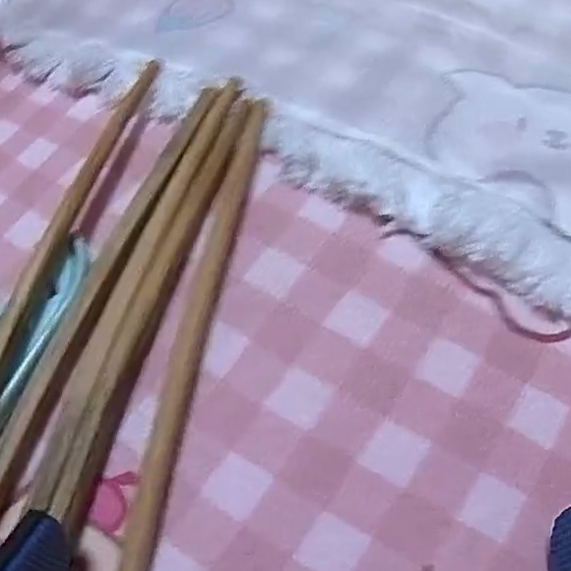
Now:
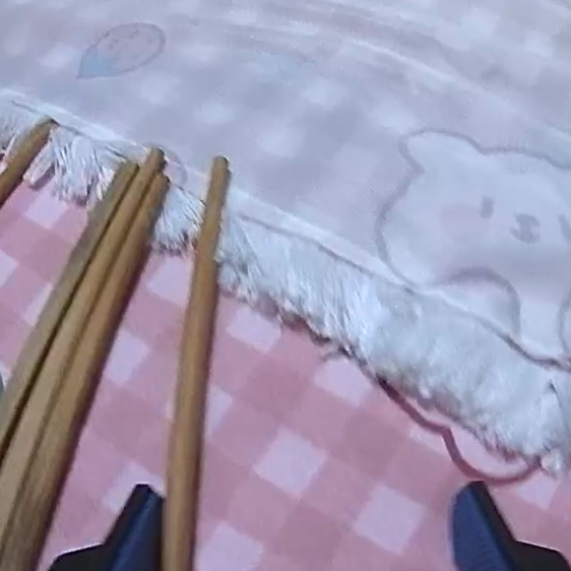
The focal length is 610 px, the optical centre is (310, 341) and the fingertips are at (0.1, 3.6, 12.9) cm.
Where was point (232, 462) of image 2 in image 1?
[305, 318]
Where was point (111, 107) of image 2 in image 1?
[188, 52]
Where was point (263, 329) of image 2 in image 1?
[330, 212]
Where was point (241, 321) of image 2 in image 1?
[311, 206]
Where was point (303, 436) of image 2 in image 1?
[367, 296]
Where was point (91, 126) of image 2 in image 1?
[171, 65]
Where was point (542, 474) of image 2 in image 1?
out of view
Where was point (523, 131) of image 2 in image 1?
[551, 73]
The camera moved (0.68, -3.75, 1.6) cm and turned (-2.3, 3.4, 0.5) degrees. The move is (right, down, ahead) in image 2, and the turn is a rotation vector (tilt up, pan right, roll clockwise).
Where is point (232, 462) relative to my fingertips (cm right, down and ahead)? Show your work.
Match in image 1: (305, 318)
Lens distortion: small
With the camera's turn undone = (305, 318) rotated by (2.3, -3.4, -0.5) degrees = (268, 294)
Disparity in y = 294 - 462 = -168 px
Pixels from centre = 294 - 341 = -47 px
Depth = (focal length × move down - pixels from centre × move ahead) / disparity = (610 × (-3.75) - (-47) × 1.6) / (-168) = (-2287.5 - (-75.2)) / (-168) = -2212.3 / (-168) = 13.2 cm
Right of the camera = (x - centre x) × depth / focal length = (232 - 310) × 13.2 / 610 = -1.7 cm
Down from the camera = (y - centre y) × depth / focal length = (462 - 341) × 13.2 / 610 = 2.6 cm
Offset = (right, down, depth) - fingertips = (-1.7, 2.6, 13.2) - (0.1, 3.6, 12.9) = (-1.8, -1.0, 0.3) cm
Between the fingers? maybe
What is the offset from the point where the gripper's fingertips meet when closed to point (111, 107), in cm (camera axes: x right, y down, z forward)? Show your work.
Match in image 1: (188, 52)
Lens distortion: too large to triangulate
Depth ≈ 17.3 cm
Right of the camera ≈ -6.2 cm
Down from the camera ≈ -7.3 cm
Offset = (right, down, depth) - fingertips = (-6.2, -7.3, 17.3) - (0.1, 3.6, 12.9) = (-6.3, -10.9, 4.4) cm
Between the fingers? no
